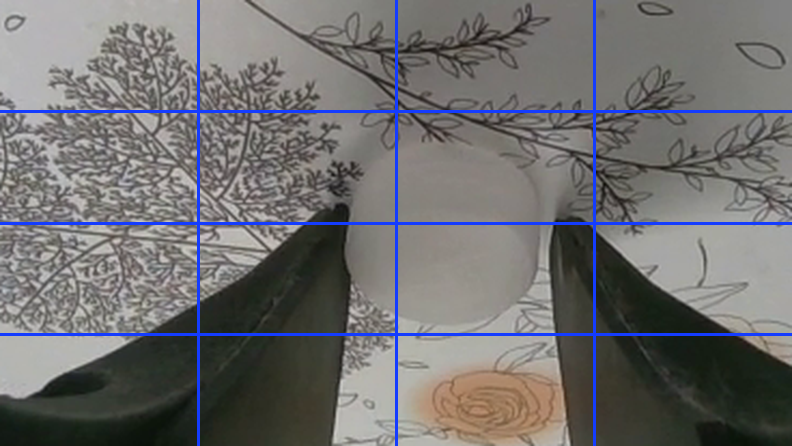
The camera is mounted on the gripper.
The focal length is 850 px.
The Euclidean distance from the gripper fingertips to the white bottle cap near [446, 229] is 1.4 cm.
